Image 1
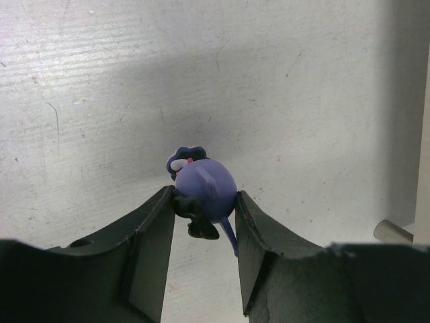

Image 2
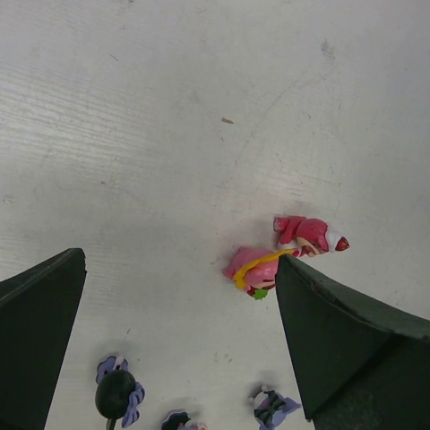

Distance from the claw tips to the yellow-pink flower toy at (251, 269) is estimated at sixteen centimetres.
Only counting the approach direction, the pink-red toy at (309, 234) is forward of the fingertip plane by eleven centimetres.
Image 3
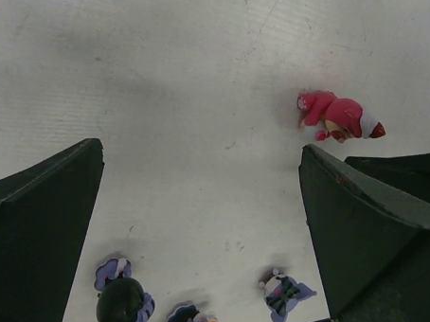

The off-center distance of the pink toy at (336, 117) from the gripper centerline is ten centimetres right.
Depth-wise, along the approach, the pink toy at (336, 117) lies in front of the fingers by ten centimetres.
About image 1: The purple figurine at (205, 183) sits thirteen centimetres from the camera.
